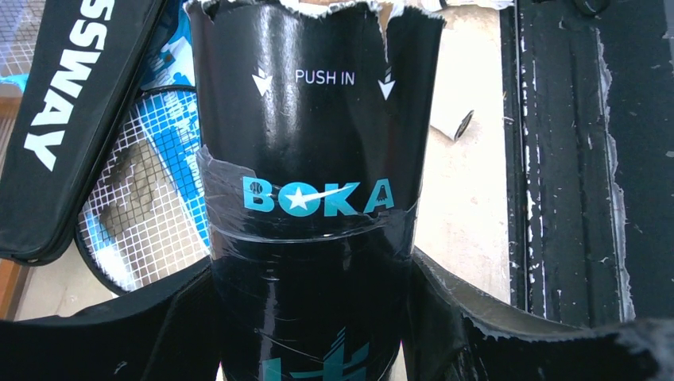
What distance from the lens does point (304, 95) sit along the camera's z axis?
0.068m

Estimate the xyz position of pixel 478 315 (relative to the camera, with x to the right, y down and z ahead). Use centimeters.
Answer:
(3.0, 2.7, 7.6)

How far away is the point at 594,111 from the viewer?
0.948ft

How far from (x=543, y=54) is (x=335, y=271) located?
33.2cm

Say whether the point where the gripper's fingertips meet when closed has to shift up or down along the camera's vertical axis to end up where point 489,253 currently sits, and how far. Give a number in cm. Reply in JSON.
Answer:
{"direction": "down", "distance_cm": 2.6}

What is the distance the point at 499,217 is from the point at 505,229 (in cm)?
1.1

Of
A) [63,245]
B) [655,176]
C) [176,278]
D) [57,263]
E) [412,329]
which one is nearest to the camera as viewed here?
[176,278]

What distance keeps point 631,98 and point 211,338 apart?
355 mm

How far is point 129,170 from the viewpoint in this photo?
36.1 cm

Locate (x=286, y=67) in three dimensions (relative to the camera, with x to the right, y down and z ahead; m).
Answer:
(-0.011, -0.025, 0.066)

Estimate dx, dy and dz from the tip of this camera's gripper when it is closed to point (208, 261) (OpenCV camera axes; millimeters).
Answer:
(-37, -2, -34)

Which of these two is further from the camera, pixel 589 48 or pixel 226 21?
pixel 589 48

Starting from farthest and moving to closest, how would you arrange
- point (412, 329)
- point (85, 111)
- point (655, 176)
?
point (85, 111), point (655, 176), point (412, 329)

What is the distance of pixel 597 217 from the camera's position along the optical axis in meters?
0.269

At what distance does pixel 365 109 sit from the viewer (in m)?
0.072

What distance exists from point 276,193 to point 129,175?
1.159ft

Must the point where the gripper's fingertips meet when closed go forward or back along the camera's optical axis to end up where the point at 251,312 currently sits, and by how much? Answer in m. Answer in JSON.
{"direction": "back", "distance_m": 0.058}

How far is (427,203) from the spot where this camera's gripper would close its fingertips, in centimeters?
18.4

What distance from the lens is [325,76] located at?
0.067 m

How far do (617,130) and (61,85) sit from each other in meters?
0.560

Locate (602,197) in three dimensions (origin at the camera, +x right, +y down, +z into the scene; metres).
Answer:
(0.209, 0.003, 0.272)

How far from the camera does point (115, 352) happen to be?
64 mm

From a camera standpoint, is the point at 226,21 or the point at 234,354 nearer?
the point at 226,21

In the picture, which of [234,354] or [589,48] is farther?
[589,48]

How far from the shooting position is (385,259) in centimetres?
9.1

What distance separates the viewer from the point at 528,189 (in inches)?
11.41

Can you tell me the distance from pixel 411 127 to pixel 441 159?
0.248 metres
